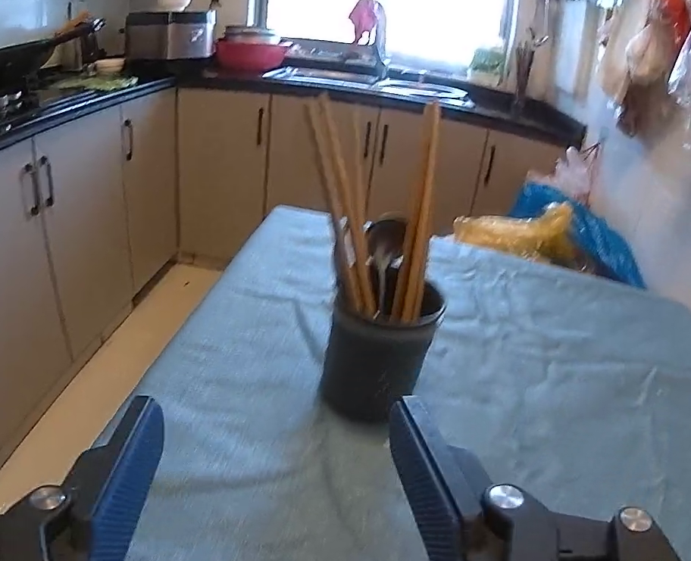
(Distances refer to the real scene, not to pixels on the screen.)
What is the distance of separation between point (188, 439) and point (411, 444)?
9.73 inches

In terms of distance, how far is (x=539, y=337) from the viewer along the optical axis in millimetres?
484

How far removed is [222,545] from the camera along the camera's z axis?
0.236 meters

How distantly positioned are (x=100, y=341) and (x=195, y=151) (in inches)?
29.83

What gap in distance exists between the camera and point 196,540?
0.234 m

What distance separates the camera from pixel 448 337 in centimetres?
45.9

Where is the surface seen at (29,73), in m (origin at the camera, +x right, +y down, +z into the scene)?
(-0.833, -0.574, 0.952)

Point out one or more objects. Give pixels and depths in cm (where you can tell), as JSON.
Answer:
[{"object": "dark grey utensil cup", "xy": [380, 358], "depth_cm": 30.9}, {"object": "blue-clothed table", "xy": [548, 381], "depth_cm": 42.1}, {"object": "sink", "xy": [357, 77]}]

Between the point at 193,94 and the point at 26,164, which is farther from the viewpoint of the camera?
the point at 193,94

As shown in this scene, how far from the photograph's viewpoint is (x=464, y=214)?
1.576 meters

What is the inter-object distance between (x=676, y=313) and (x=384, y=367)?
0.565 metres

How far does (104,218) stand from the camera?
121.1 centimetres

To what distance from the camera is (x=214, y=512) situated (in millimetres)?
254

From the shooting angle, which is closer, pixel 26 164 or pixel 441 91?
pixel 26 164

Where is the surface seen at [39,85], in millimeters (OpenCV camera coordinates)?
(-971, -652, 1176)

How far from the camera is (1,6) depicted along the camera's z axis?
1023mm

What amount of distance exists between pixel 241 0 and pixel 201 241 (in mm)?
1102

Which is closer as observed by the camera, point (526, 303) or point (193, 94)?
point (526, 303)
